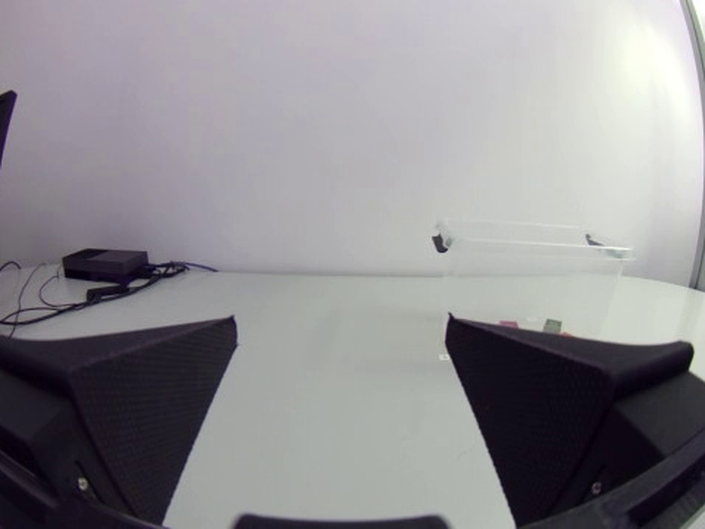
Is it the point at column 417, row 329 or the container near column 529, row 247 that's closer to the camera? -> the container near column 529, row 247
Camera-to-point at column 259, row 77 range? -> 25.7 in
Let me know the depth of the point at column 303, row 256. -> 31.2 in
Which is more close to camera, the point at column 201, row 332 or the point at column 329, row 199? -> the point at column 201, row 332
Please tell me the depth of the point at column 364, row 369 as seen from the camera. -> 16.8 in
